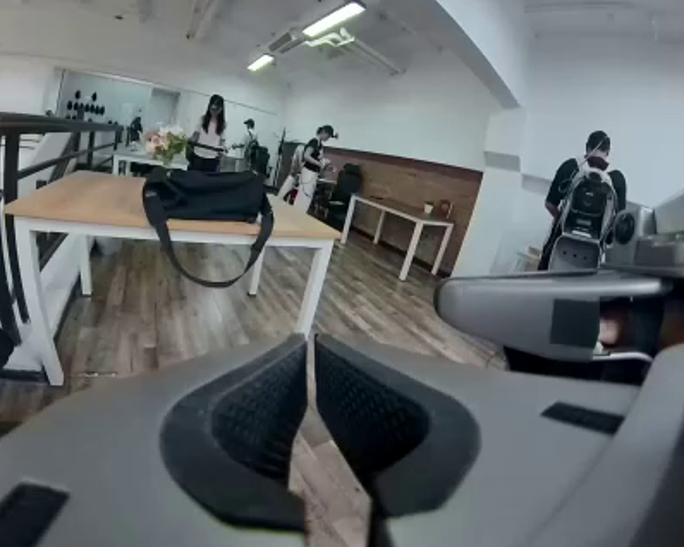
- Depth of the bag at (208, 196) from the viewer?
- 76.5 cm.
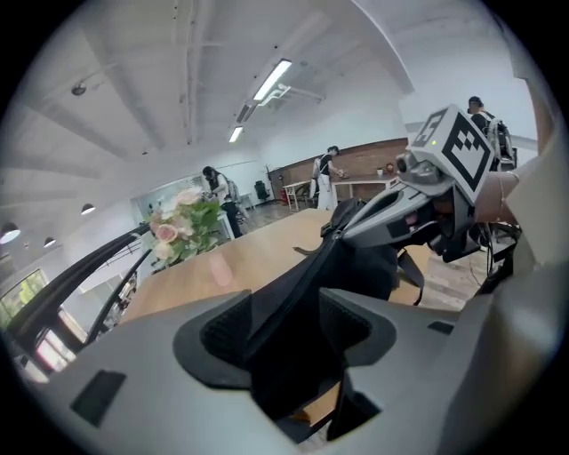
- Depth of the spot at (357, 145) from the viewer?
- 241.5 cm.
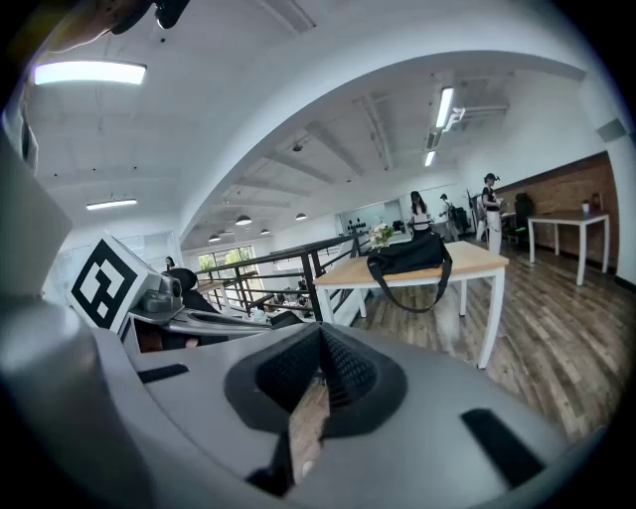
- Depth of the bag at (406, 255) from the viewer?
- 77.9 cm.
